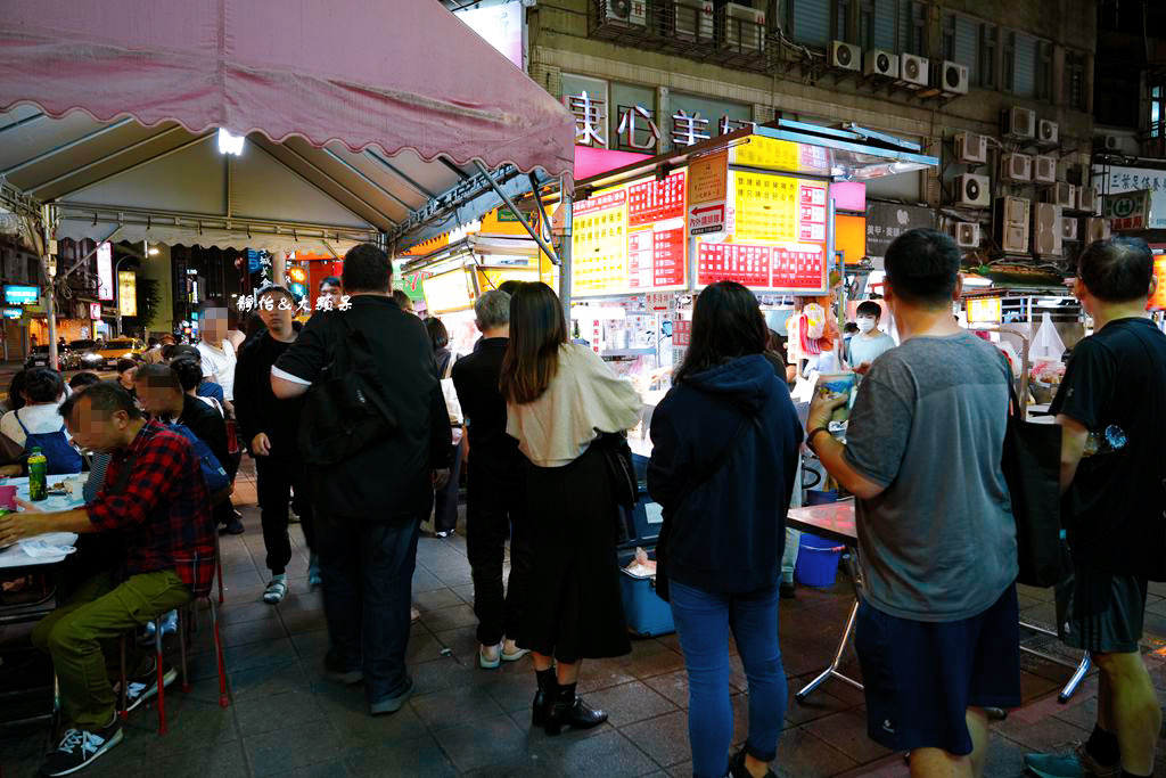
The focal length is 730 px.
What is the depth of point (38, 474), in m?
4.16
